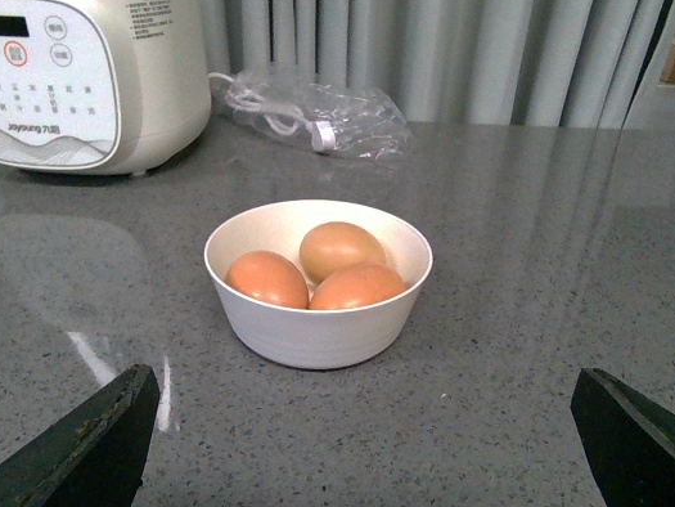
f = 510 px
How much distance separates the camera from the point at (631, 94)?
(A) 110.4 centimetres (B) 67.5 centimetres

B

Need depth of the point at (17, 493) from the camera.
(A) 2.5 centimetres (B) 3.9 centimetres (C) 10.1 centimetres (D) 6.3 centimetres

D

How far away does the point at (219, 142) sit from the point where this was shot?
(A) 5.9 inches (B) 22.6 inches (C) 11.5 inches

B

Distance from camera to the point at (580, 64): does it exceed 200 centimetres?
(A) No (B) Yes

A

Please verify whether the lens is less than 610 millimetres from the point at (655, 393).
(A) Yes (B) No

A

